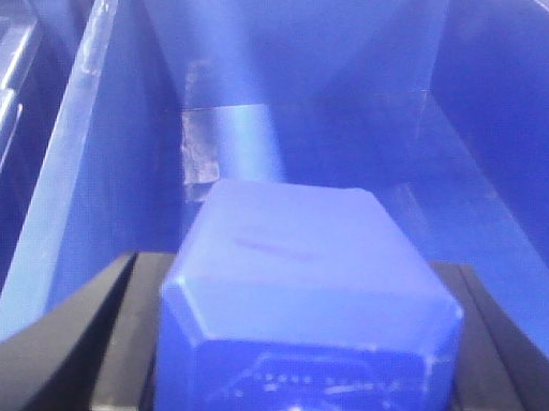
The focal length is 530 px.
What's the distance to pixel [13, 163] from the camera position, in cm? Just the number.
31.1
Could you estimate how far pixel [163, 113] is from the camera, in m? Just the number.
0.565
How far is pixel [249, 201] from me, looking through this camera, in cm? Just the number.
10.5
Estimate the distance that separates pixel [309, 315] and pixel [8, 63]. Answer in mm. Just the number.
346
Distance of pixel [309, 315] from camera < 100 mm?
yep
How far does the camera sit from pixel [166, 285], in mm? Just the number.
74
